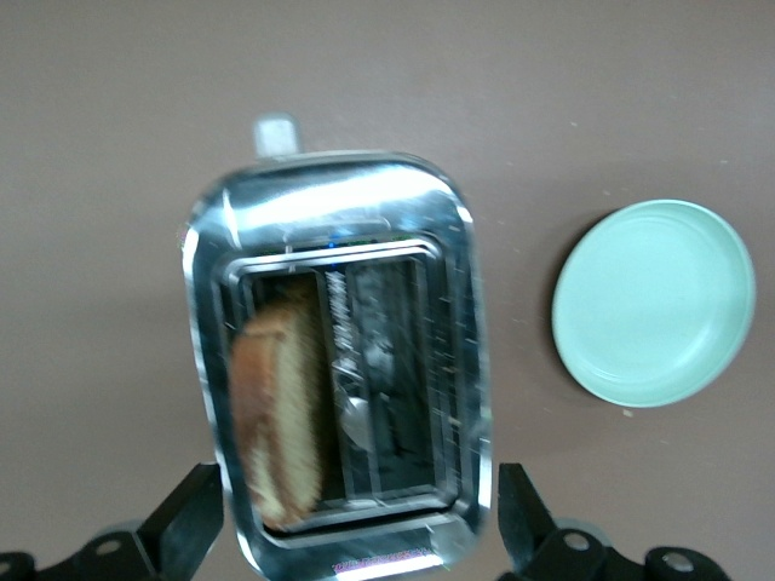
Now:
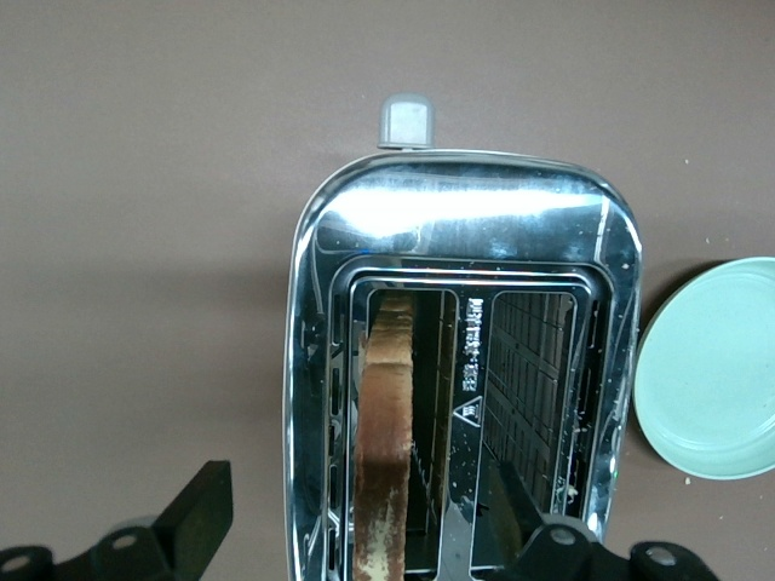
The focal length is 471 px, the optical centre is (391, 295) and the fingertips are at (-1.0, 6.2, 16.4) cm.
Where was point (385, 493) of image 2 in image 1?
[258, 429]
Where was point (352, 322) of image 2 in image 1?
[238, 306]
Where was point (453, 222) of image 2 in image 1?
[301, 214]
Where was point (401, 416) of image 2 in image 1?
[261, 368]
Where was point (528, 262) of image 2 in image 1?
[372, 237]
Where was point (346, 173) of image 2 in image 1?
[212, 189]
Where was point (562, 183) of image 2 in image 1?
[385, 169]
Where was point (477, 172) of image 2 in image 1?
[314, 172]
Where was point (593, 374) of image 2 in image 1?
[447, 321]
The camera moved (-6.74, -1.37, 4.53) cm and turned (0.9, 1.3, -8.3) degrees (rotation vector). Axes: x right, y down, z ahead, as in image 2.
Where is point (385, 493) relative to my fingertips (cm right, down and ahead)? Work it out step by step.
Match in image 1: (258, 429)
Lens distortion: small
Corrected for the turn = (258, 429) rotated by (-0.9, -1.3, 8.3) degrees = (227, 416)
Parallax in x = 227 - 385 = -158 px
Pixels from centre = 227 - 391 = -164 px
Depth = (focal length * move right - pixels from centre * move ahead) / parallax = (471 * (-6.74) - (-164) * 4.53) / (-158) = (-3174.54 - (-742.92)) / (-158) = -2431.62 / (-158) = 15.4 cm
Right of the camera = (x - centre x) * depth / focal length = (385 - 391) * 15.4 / 471 = -0.2 cm
Down from the camera = (y - centre y) * depth / focal length = (493 - 295) * 15.4 / 471 = 6.5 cm
Offset = (right, down, depth) - fingertips = (-0.2, 6.5, 15.4) - (-1.0, 6.2, 16.4) = (0.8, 0.3, -1.0) cm
Between the fingers? yes
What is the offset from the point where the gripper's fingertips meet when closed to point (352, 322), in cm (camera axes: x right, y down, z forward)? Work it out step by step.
Match in image 1: (238, 306)
Lens distortion: small
Corrected for the turn = (238, 306) rotated by (-0.9, -1.3, 8.3) degrees = (226, 290)
Parallax in x = 226 - 352 = -126 px
Pixels from centre = 226 - 391 = -165 px
Depth = (focal length * move right - pixels from centre * move ahead) / parallax = (471 * (-6.74) - (-165) * 4.53) / (-126) = (-3174.54 - (-747.45)) / (-126) = -2427.09 / (-126) = 19.3 cm
Right of the camera = (x - centre x) * depth / focal length = (352 - 391) * 19.3 / 471 = -1.6 cm
Down from the camera = (y - centre y) * depth / focal length = (322 - 295) * 19.3 / 471 = 1.1 cm
Offset = (right, down, depth) - fingertips = (-1.6, 1.1, 19.3) - (-1.0, 6.2, 16.4) = (-0.6, -5.1, 2.9) cm
Between the fingers? no
